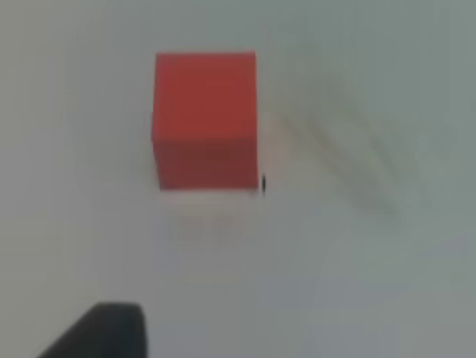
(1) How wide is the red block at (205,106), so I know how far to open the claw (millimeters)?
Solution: 39mm.
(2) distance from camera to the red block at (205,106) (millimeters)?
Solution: 388mm.
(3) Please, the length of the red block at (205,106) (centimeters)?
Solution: 5cm.
